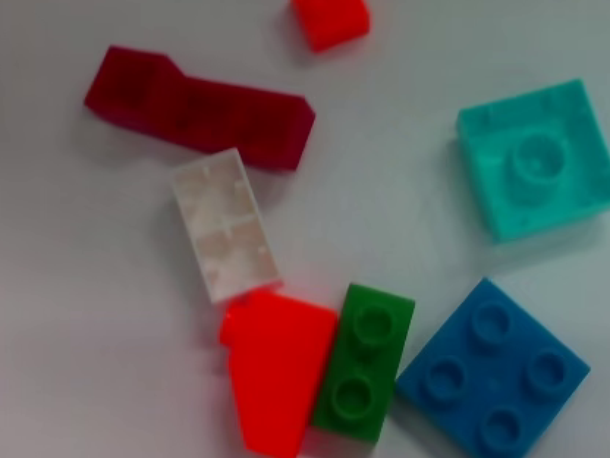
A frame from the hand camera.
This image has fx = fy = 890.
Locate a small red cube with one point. column 330, row 8
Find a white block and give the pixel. column 228, row 225
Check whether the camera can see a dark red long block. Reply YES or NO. YES
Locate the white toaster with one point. not found
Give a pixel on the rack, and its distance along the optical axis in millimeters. can't see any rack
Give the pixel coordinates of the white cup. not found
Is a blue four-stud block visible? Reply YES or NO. YES
